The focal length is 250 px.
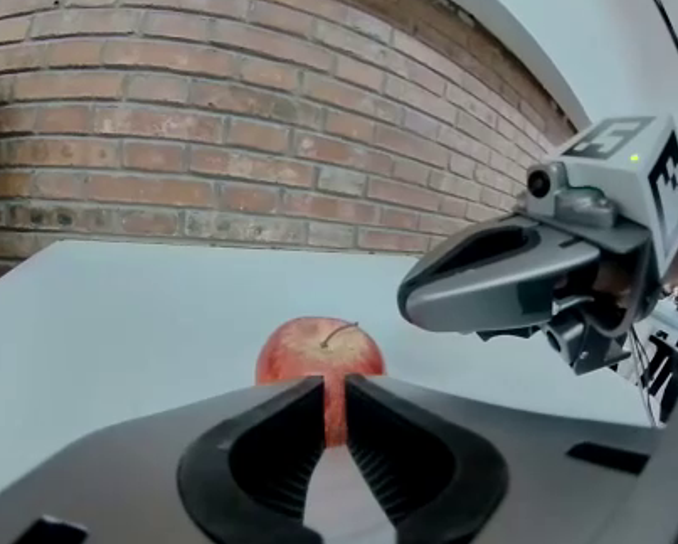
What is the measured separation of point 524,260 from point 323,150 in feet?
1.52

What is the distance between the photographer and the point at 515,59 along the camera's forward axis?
584mm

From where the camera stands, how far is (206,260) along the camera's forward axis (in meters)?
0.41

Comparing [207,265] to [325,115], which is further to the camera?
[325,115]

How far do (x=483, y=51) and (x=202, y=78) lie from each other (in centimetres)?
75.0

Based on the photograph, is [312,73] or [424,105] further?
[424,105]

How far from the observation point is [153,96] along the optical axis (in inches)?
12.54

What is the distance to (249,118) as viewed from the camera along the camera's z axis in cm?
40.2

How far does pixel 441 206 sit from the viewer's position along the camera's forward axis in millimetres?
668

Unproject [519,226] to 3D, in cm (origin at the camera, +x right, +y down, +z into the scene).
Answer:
(11.1, -2.7, 13.6)

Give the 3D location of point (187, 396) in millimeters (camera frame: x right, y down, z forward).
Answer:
(-114, 95, 167)

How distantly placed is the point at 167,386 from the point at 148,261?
265 millimetres

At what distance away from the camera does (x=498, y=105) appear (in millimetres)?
624

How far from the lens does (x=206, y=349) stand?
0.720 feet

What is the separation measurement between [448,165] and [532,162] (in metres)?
0.51

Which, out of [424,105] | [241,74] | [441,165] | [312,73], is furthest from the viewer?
[441,165]

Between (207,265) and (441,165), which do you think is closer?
(207,265)

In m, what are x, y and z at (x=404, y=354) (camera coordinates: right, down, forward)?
(0.074, 0.094, 0.278)

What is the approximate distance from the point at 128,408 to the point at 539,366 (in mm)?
443

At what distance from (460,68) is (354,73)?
33.4cm

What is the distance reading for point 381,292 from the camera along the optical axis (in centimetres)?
43.0

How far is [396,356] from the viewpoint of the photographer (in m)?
0.27

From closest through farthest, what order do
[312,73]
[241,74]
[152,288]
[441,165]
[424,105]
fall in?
[152,288], [241,74], [312,73], [424,105], [441,165]
